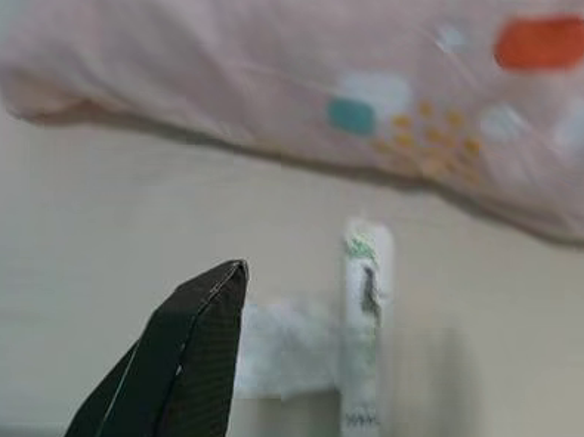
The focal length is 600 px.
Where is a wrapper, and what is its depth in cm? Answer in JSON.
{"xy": [362, 386], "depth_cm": 29.4}
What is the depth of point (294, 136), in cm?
33.0
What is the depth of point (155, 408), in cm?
7.2
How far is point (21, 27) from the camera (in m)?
0.335
